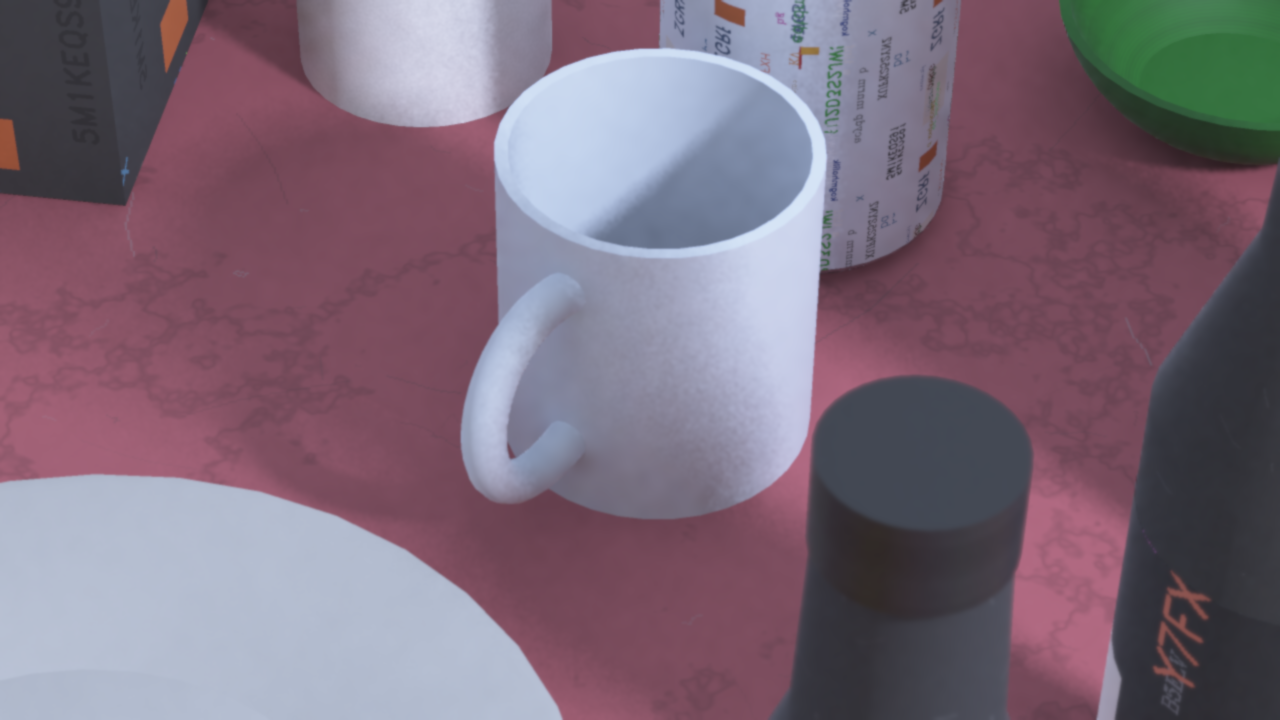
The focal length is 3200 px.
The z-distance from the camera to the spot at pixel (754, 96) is 74.1 cm.
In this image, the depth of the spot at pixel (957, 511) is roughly 42.4 cm.
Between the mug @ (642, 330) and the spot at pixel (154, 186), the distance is 18.4 cm.
